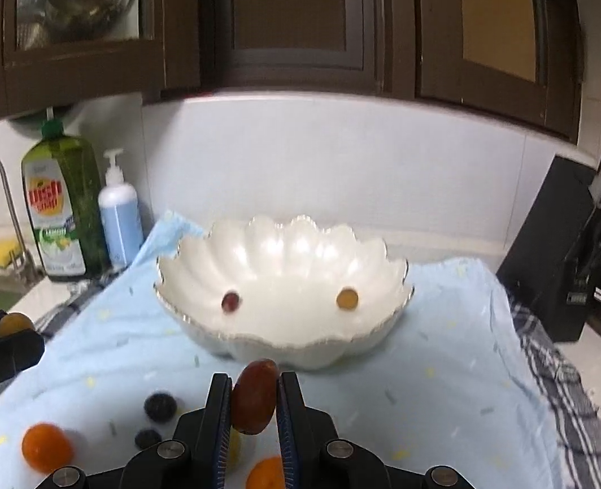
Can you estimate how far point (451, 408) is from point (262, 128)?
[A] 79 centimetres [B] 151 centimetres [C] 22 centimetres [D] 41 centimetres
[D] 41 centimetres

Determine whether point (303, 163) is located at a distance greater than 70 centimetres from the camera.
[A] No [B] Yes
[A] No

How far does point (303, 163) sit from point (348, 486)?
[A] 24 centimetres [B] 46 centimetres
[B] 46 centimetres

If I'm looking through this camera, how far away is point (348, 486)?
[A] 3 centimetres [B] 6 centimetres
[B] 6 centimetres

